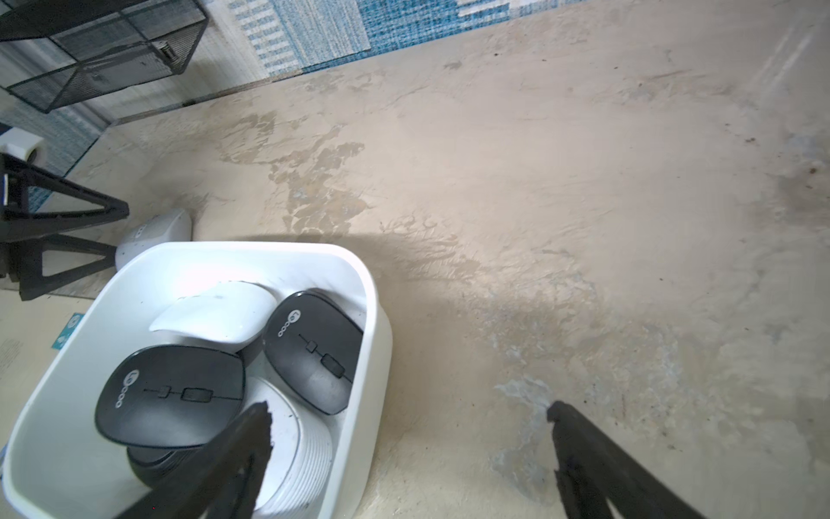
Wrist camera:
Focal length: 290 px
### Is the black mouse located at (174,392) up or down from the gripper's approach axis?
Down.

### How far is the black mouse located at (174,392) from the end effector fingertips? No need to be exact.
Roughly 18 centimeters.

